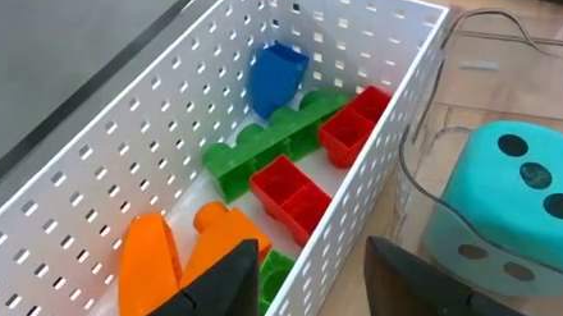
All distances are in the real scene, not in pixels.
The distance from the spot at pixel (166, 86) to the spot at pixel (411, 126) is 172 mm.
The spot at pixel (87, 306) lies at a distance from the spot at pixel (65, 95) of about 1614 mm.
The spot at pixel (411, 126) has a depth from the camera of 302 mm.
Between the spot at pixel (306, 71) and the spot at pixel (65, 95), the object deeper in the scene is the spot at pixel (65, 95).
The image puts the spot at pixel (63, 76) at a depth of 1733 mm.
